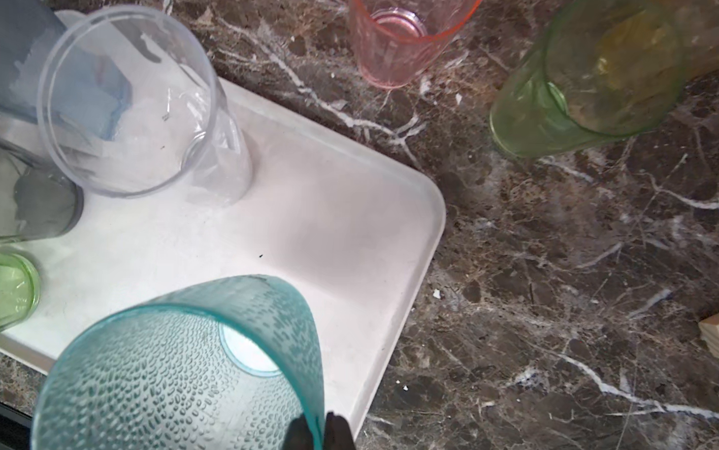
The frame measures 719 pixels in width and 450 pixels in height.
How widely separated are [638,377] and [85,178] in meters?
0.420

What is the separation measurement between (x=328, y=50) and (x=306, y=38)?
21mm

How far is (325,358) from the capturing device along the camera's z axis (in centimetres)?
28.3

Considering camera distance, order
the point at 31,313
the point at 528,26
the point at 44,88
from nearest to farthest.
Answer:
1. the point at 44,88
2. the point at 31,313
3. the point at 528,26

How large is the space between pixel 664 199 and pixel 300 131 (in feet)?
1.020

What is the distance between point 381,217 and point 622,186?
0.676ft

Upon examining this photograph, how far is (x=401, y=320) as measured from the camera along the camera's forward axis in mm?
283

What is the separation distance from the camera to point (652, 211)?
32.6 centimetres

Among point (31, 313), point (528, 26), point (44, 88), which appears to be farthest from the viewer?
point (528, 26)

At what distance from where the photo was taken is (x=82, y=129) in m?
0.153

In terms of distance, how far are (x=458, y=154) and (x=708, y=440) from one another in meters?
0.301

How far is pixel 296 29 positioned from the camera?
0.990ft

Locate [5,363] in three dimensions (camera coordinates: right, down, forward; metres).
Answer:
(-0.310, 0.113, 0.255)

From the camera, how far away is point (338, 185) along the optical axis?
11.55 inches

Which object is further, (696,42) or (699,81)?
(699,81)

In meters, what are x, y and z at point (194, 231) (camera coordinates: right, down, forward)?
(-0.142, 0.006, 0.278)

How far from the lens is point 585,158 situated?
0.323 metres

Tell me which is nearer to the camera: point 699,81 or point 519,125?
point 519,125

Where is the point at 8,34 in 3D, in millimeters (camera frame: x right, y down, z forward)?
(-189, -96, 164)

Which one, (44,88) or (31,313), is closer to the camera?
(44,88)

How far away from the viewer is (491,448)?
11.76 inches

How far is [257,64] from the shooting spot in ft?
0.971

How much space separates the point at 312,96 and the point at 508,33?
0.177 metres
